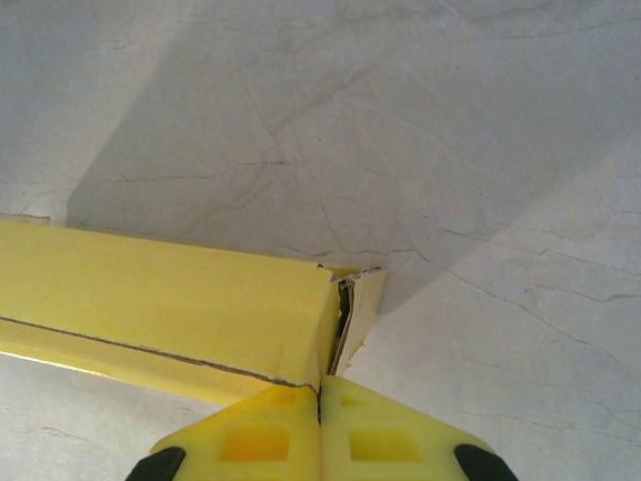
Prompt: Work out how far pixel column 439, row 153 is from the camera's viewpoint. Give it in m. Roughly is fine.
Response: Roughly 0.22 m from the viewpoint.

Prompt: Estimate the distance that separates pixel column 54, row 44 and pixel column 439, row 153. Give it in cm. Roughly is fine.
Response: Around 24 cm, point to point.

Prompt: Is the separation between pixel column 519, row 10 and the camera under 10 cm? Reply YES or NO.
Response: NO.

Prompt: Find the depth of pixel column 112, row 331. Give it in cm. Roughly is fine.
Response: Approximately 10 cm.

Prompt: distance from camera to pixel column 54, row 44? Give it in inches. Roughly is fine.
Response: I'd say 11 in.

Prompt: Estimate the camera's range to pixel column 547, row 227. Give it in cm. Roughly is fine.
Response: 21 cm.

